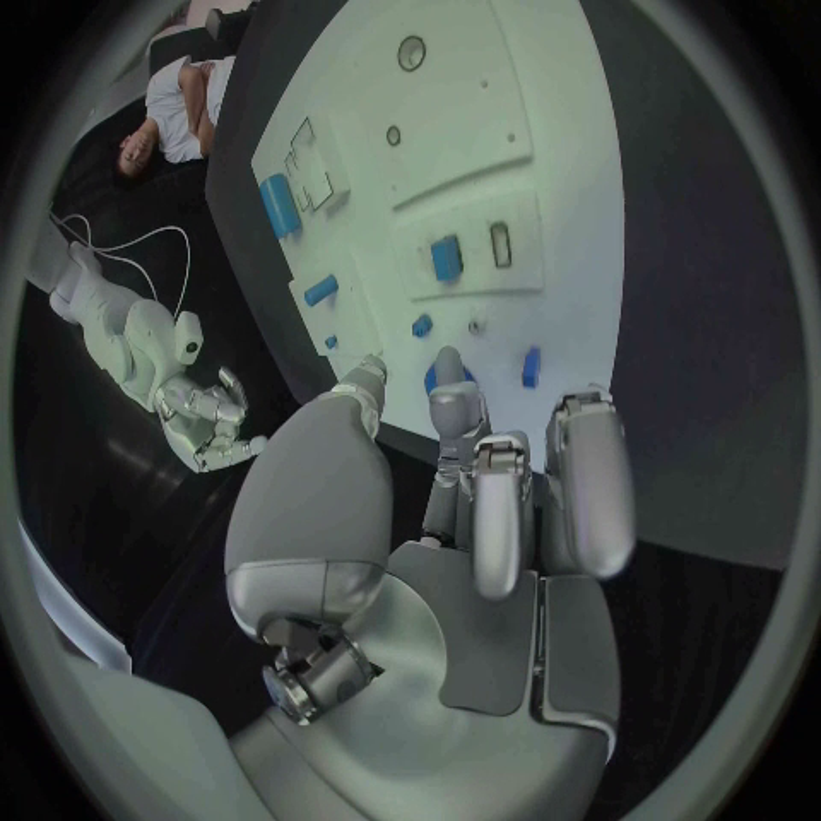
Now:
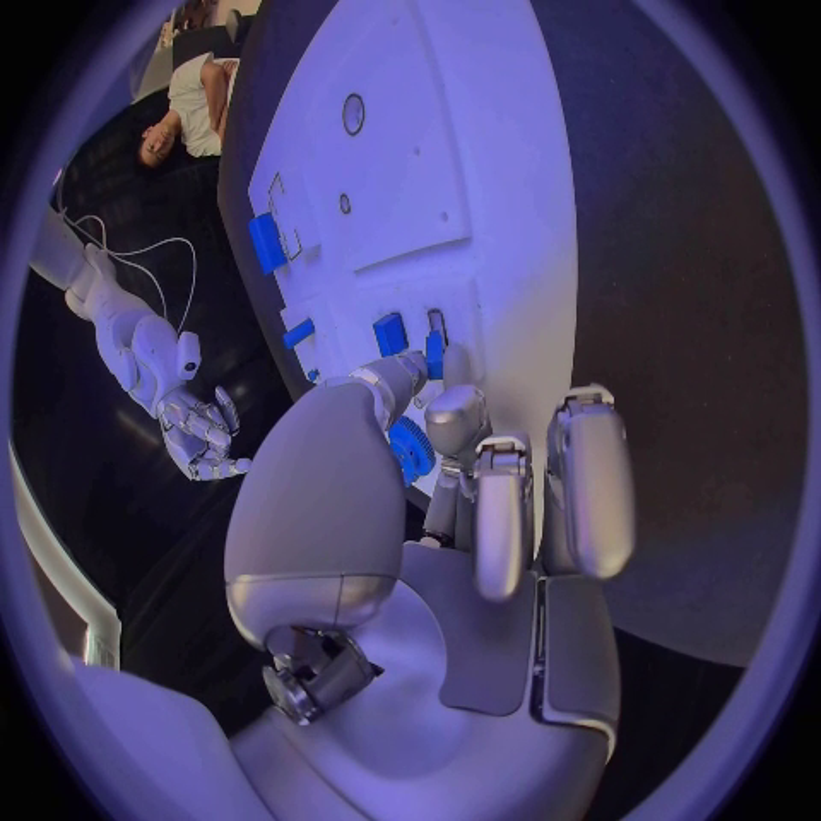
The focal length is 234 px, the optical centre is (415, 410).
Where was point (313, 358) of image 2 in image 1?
[332, 321]
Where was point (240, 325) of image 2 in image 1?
[230, 330]
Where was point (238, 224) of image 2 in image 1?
[233, 210]
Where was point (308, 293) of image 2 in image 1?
[328, 251]
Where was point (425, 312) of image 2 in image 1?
[487, 228]
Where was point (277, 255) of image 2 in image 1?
[291, 216]
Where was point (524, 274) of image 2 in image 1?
[580, 186]
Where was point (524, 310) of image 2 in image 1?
[581, 217]
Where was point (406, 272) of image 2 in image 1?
[461, 196]
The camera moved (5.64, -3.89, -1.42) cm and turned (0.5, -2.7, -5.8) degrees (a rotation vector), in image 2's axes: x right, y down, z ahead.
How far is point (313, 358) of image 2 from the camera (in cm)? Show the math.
Match in image 1: (332, 321)
Lens distortion: too large to triangulate
Depth by eye ≈ 30.6 cm
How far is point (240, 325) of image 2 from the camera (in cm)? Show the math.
Match in image 1: (230, 330)
Lens distortion: too large to triangulate
Depth by eye ≈ 78.2 cm
